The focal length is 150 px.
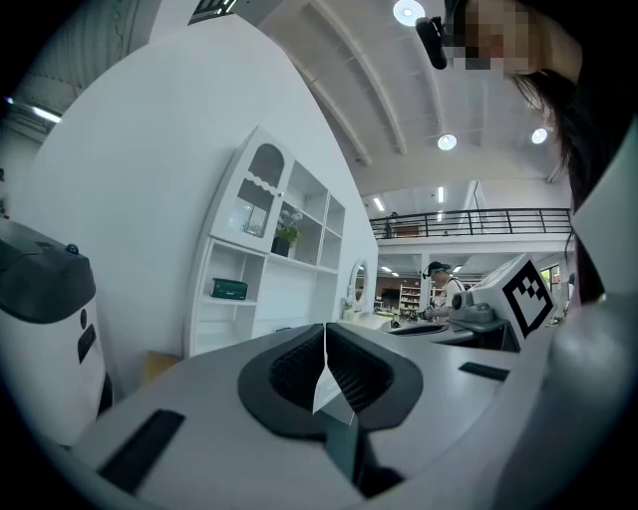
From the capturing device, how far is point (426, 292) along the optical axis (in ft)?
10.836

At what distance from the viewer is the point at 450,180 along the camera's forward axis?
4260mm

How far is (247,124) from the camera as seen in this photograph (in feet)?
2.618

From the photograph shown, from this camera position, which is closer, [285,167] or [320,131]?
[285,167]

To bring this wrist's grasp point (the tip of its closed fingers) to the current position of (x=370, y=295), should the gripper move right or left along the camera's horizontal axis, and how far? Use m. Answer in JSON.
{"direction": "right", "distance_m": 0.837}

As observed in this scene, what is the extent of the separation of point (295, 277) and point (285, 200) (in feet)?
2.031

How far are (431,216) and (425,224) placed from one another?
0.538m

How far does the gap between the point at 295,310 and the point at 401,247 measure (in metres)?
3.871

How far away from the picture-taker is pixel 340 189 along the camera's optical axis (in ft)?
5.816

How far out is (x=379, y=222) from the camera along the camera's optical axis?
16.794 feet

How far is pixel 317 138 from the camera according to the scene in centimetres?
142.9

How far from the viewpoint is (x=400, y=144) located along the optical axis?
431.7cm

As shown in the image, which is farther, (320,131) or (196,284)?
(320,131)

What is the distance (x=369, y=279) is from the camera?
93.24 inches

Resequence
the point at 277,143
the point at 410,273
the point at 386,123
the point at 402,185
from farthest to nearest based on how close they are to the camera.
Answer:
the point at 410,273 → the point at 402,185 → the point at 386,123 → the point at 277,143

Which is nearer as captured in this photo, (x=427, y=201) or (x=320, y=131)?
(x=320, y=131)

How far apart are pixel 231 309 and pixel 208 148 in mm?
937

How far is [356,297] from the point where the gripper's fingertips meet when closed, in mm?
2093

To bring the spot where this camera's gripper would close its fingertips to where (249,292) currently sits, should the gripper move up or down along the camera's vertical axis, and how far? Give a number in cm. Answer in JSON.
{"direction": "down", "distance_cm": 15.7}

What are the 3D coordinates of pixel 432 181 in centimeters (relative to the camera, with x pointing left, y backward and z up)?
(-422.4, -460.1, 267.7)

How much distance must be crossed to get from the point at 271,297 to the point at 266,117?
139.1 cm

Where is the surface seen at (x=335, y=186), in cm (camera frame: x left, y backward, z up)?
(-18.1, -168.2, 77.6)

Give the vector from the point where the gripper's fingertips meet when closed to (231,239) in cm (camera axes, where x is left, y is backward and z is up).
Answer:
(37.5, -46.3, 10.7)

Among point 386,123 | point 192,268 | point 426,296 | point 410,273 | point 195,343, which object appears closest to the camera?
point 195,343

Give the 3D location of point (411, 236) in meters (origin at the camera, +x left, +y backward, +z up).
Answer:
(-2.786, -4.185, 0.490)

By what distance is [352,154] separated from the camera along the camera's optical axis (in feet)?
16.654

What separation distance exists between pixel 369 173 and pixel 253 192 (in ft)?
20.407
